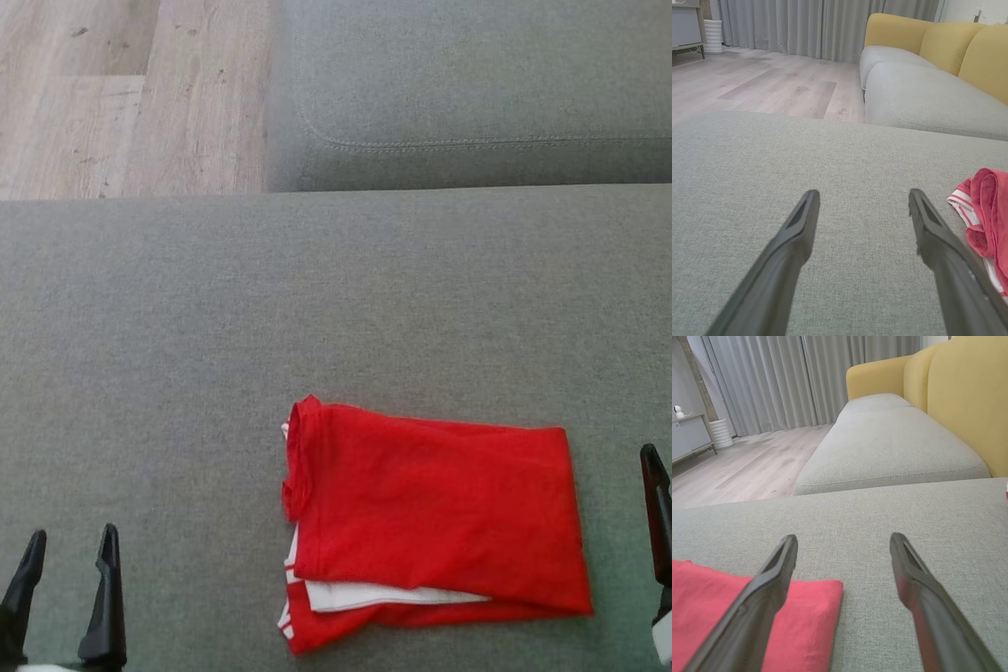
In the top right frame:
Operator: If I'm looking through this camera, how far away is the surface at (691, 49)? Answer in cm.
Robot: 273.9cm
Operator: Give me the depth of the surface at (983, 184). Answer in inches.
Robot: 8.5in
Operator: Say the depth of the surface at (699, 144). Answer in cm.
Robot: 35.1cm
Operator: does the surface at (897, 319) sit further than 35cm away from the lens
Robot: no
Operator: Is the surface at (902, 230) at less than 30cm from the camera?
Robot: yes
